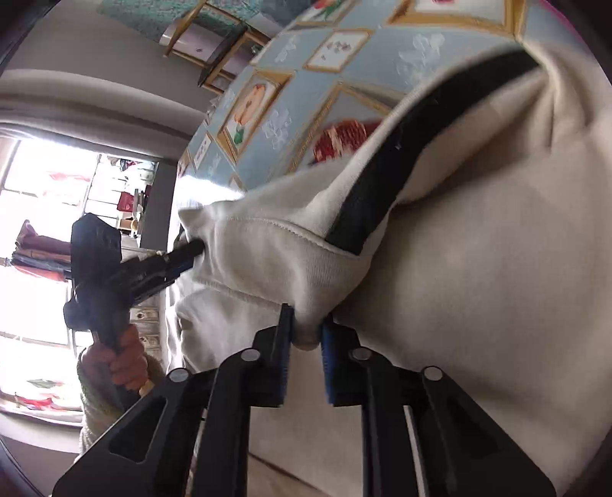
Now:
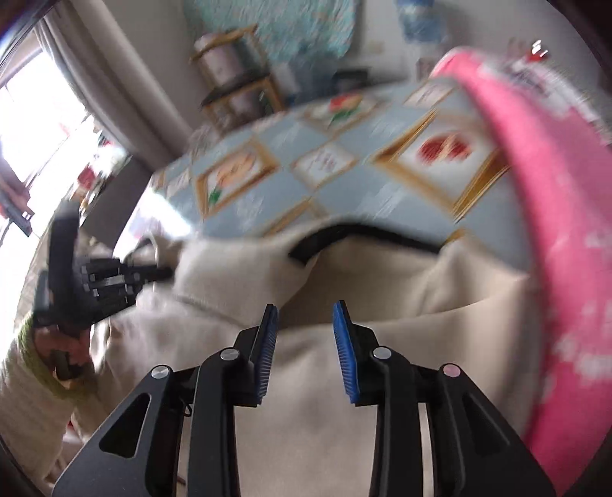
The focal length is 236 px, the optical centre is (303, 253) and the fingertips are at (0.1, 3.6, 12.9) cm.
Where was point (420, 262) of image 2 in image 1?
[530, 85]
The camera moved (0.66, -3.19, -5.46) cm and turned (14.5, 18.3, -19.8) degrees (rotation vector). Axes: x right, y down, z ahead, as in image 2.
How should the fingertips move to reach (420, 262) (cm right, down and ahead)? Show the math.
Same point in image 1: (530, 85)
Lens distortion: too large to triangulate
Depth ~ 14.8 cm
Right of the camera ~ 8.0 cm
Down from the camera ~ 0.6 cm
Offset = (right, down, depth) - fingertips = (8.0, 0.6, 14.8) - (0.1, 3.6, 12.9) = (7.9, -3.0, 1.9) cm
Would closing now pinch that exact spot? no
